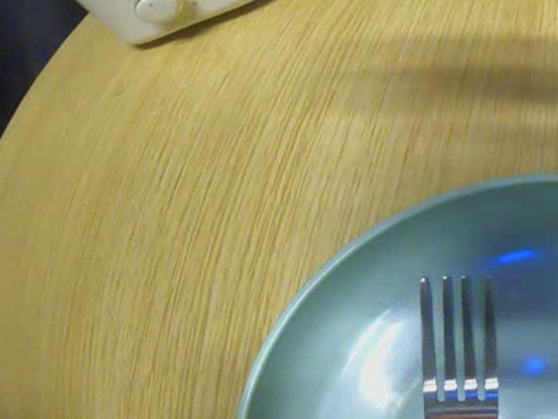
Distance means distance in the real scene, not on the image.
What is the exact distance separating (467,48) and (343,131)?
0.247ft

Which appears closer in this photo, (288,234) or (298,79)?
(288,234)

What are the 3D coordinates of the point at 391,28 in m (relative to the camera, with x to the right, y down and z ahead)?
(0.047, -0.110, 0.223)

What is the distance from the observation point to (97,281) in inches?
9.57

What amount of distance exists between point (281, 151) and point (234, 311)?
0.083m

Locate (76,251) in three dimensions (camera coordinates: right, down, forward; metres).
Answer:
(-0.125, 0.020, 0.261)

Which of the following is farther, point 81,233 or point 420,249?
point 81,233

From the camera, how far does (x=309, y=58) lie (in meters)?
0.236

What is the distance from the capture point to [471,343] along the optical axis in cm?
12.1

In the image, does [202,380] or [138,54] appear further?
[138,54]

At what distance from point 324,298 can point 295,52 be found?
6.44 inches

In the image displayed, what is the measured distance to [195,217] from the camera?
22.3cm

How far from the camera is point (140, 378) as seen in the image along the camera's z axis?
20.7cm

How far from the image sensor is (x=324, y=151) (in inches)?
8.05

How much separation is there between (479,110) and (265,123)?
3.97 inches

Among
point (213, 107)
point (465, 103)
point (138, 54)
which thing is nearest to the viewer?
point (465, 103)

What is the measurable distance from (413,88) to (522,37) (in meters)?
0.062

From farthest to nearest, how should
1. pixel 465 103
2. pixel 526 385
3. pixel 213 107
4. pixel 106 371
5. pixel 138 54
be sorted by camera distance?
1. pixel 138 54
2. pixel 213 107
3. pixel 106 371
4. pixel 465 103
5. pixel 526 385

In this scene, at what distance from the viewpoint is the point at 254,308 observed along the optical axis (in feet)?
0.620

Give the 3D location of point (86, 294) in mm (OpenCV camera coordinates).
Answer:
(-113, 45, 245)

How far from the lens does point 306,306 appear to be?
14.2 centimetres

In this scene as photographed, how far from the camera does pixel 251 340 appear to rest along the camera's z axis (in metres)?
0.184

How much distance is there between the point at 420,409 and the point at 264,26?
252mm
